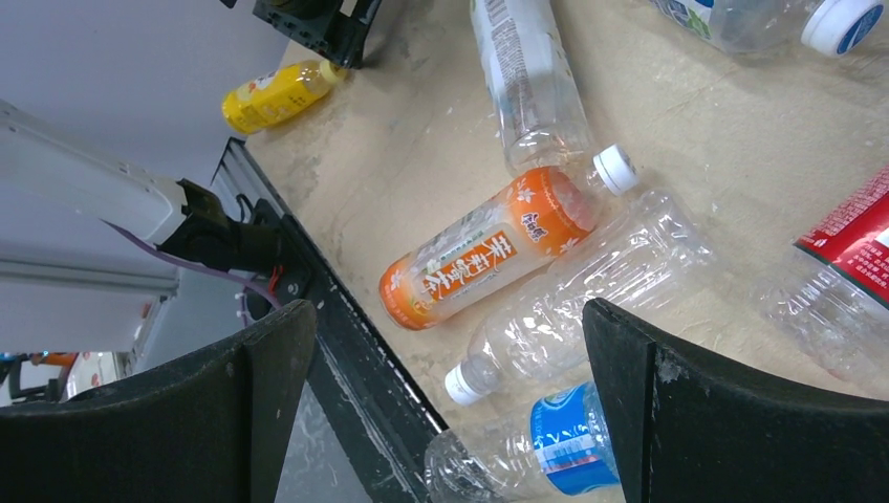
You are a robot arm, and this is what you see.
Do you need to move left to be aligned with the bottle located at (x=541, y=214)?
No

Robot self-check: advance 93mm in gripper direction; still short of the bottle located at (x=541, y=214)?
Yes

